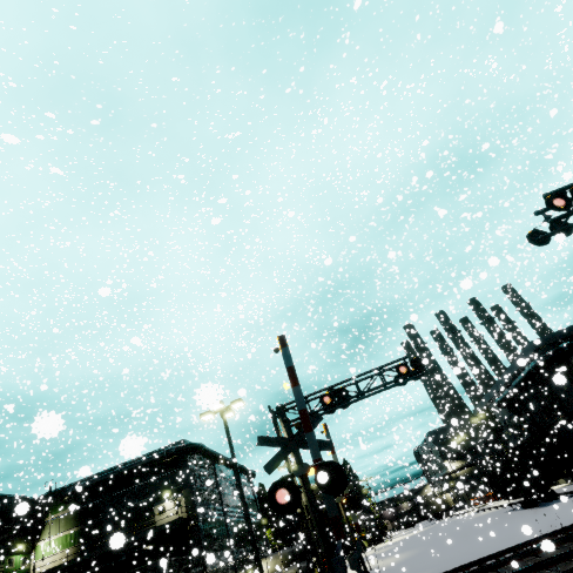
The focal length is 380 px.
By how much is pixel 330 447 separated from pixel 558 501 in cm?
2805

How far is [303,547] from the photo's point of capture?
40.6 meters

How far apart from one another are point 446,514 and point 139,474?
6392cm

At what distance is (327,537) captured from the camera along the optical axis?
8.11 m

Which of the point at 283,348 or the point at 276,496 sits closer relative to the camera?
the point at 276,496

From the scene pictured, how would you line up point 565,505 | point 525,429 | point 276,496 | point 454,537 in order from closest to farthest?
point 276,496
point 565,505
point 454,537
point 525,429

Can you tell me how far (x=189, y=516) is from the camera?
3236 centimetres

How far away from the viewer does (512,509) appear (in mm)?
35737

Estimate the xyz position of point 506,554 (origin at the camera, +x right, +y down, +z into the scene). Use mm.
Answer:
(8220, 10177, 13943)

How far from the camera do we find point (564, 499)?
736cm

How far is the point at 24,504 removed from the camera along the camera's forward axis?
4741 millimetres

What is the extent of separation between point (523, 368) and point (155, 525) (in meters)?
37.4

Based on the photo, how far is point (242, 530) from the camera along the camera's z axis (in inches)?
1694

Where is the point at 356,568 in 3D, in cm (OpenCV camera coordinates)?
(306, 1271, 1627)

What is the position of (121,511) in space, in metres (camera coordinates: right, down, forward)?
(-15.65, 21.40, 33.79)

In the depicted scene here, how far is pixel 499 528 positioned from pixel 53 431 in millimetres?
31253

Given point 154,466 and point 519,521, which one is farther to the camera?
point 154,466

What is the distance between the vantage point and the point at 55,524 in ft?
112

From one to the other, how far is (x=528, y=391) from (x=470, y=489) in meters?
47.3

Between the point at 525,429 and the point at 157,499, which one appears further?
the point at 525,429

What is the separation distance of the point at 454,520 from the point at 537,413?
25296mm

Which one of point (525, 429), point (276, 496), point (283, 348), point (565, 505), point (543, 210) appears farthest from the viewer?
point (525, 429)

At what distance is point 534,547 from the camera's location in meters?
12.4
